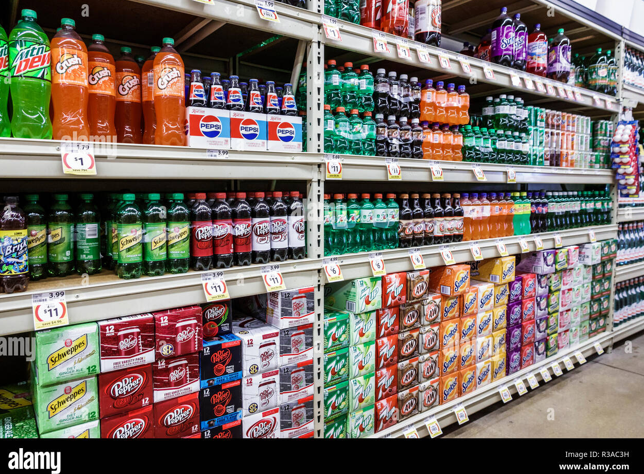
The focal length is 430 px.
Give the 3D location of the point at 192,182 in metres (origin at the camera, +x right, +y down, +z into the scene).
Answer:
(-0.72, -0.31, 2.42)

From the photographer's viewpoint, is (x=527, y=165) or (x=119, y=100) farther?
(x=527, y=165)

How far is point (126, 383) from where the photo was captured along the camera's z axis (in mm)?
1554

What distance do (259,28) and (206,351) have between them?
1.35 metres

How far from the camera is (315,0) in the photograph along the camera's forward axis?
1.96m

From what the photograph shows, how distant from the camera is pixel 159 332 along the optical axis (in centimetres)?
161

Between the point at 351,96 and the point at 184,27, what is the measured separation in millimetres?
880

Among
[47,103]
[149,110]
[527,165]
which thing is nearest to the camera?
[47,103]

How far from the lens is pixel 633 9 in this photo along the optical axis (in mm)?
3768

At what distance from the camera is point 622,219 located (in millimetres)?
4152

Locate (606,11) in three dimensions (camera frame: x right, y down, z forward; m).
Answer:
(2.28, -1.81, 3.48)

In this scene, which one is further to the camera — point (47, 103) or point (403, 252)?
point (403, 252)

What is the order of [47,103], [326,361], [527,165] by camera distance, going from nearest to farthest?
1. [47,103]
2. [326,361]
3. [527,165]

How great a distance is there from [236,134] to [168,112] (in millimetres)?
277

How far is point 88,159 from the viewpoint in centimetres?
143

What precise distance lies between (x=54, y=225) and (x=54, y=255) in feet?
0.38

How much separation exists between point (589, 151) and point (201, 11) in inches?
141

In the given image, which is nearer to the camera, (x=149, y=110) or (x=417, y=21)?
(x=149, y=110)

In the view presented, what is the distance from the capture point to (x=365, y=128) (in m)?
2.28

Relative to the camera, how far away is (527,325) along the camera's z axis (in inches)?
127

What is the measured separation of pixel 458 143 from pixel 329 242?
1.13m

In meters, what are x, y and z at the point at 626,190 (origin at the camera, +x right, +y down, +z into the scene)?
(2.81, -0.43, 4.01)

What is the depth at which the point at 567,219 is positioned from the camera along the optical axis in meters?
3.66
